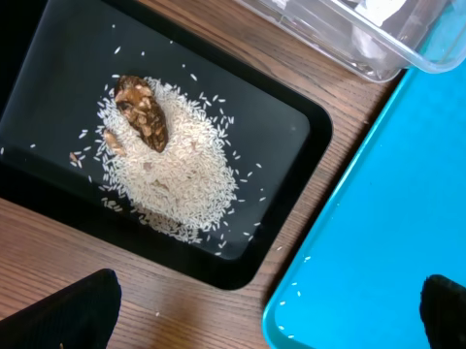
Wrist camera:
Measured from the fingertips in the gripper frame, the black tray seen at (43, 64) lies 0.193 m left, 0.040 m up and 0.206 m forward.
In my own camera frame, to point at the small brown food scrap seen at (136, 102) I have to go up.
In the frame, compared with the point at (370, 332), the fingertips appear higher.
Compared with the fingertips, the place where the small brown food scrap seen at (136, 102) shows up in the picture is higher.
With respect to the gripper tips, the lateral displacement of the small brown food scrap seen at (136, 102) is 0.112 m left.
